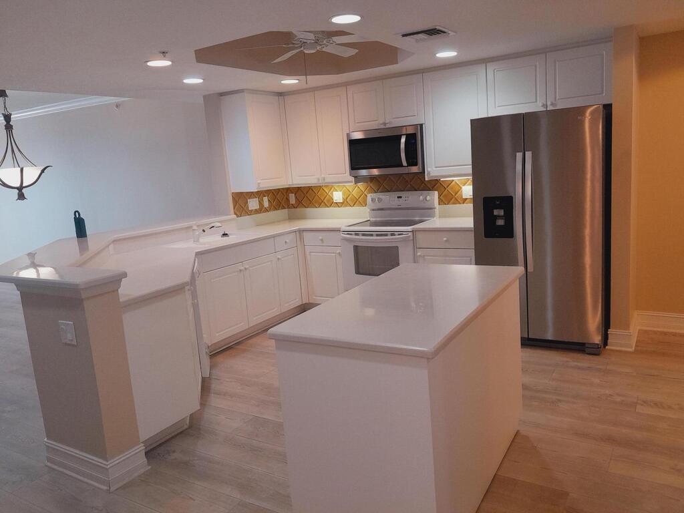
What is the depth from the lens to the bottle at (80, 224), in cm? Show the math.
Edges: (77, 210), (81, 238)
Real size across the line of sight ≈ 23.8 cm
Apparent size = √((81 - 77)² + (238 - 210)²) = 28 px
Focal length ≈ 530 px
Depth = focal length × real size / apparent size = 530 × 23.8 / 28 = 450.5 cm
